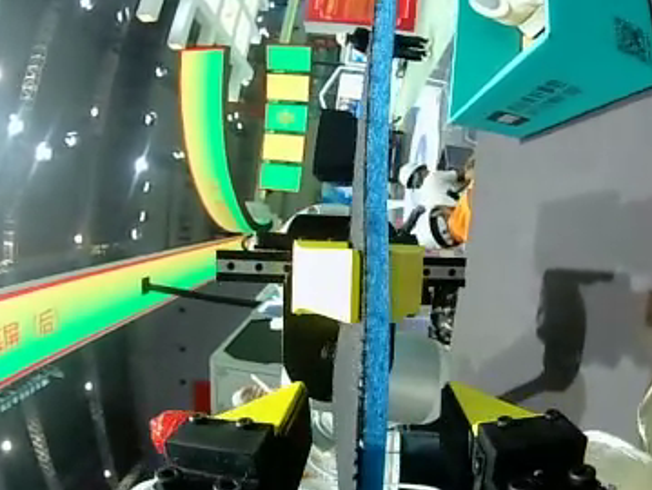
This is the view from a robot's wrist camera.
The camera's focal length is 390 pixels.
(1) Which is at a greater distance from the camera, the surface at (493, 111) or the surface at (238, 202)?
Solution: the surface at (238, 202)
(2) How far off is the surface at (138, 260) from whoever took this picture?
Solution: about 6.89 m
(3) How far away does the surface at (258, 44) sit from the point where this was shot?
Solution: about 7.72 m
(4) What is the depth value of the surface at (167, 155)?
Solution: about 7.36 m
(5) Range to the surface at (166, 371)?
Solution: about 7.42 m
(6) Find the real distance, not the image one, between the surface at (238, 202) and the surface at (158, 195).
Solution: about 1.80 m
(7) Quick one: depth of the surface at (158, 195)?
Solution: about 7.35 m
(8) Distance, the surface at (493, 111) to the surface at (167, 155)?
Solution: about 7.90 m
